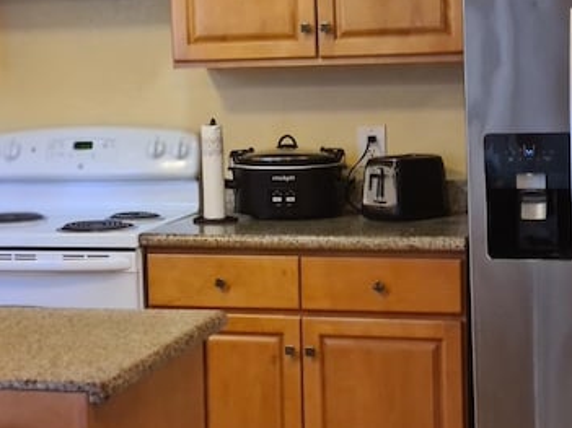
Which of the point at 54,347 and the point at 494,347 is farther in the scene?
the point at 494,347

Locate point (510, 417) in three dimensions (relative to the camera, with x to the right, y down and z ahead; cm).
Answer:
(56, 51, 328)

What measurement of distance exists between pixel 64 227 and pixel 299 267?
762mm

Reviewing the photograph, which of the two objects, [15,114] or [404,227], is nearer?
[404,227]

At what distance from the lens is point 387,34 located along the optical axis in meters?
3.71

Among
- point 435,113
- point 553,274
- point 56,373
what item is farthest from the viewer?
point 435,113

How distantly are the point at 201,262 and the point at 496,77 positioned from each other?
3.21ft

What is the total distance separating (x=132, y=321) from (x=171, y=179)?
2.09m

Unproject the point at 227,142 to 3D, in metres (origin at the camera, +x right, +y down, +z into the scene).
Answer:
(-0.19, -0.23, 4.21)

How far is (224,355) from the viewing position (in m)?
3.62

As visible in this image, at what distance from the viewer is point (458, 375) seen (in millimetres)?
3461

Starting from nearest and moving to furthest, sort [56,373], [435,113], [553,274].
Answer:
[56,373] → [553,274] → [435,113]

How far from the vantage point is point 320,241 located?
11.5 feet

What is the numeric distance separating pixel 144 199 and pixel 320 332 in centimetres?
94

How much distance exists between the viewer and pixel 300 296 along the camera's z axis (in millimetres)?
3544

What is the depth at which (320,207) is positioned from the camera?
383 centimetres

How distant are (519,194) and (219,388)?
3.35 ft

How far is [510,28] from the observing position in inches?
124

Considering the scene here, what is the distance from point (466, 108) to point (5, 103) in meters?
1.83

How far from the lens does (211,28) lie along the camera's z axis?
12.6 feet

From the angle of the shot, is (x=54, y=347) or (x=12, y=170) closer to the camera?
(x=54, y=347)

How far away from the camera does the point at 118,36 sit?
4.25 meters

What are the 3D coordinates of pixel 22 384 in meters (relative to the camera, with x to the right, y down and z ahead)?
(-0.36, 0.23, 1.75)
